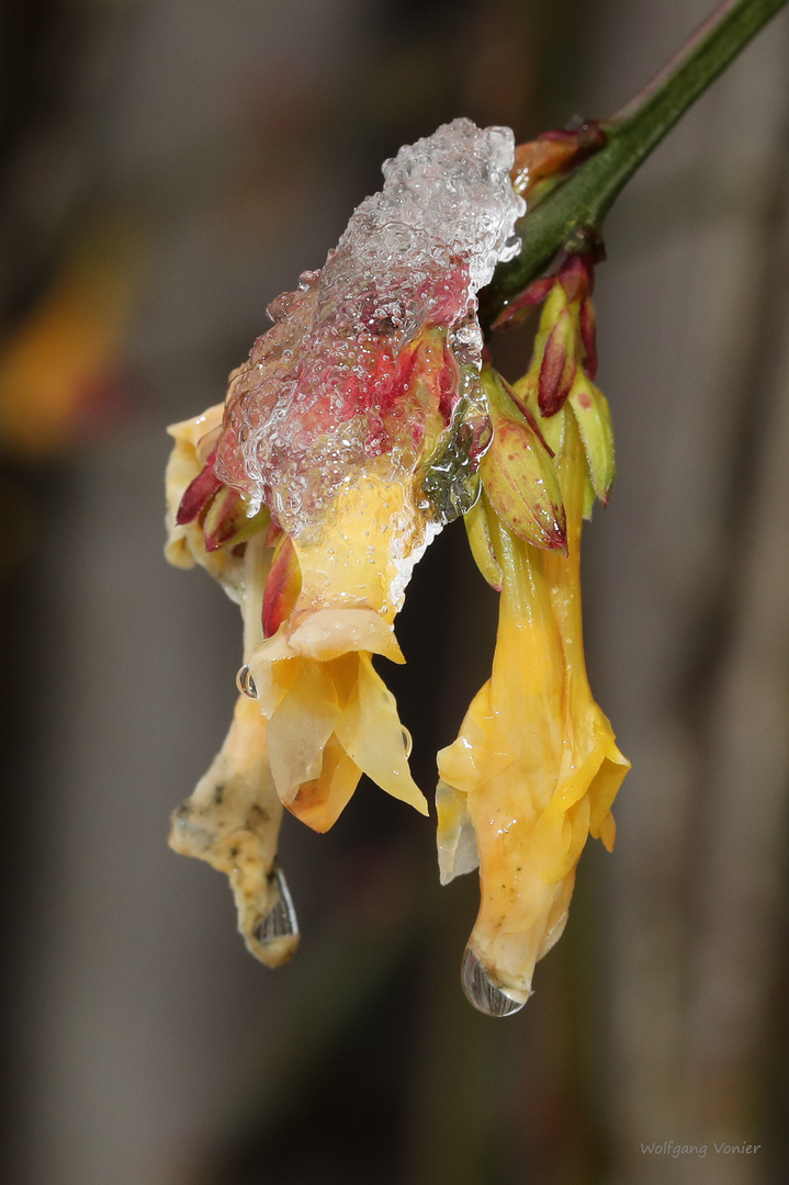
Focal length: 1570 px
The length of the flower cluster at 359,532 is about 1 inch.
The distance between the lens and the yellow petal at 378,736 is 2 inches.
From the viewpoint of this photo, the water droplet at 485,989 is 2 inches away.
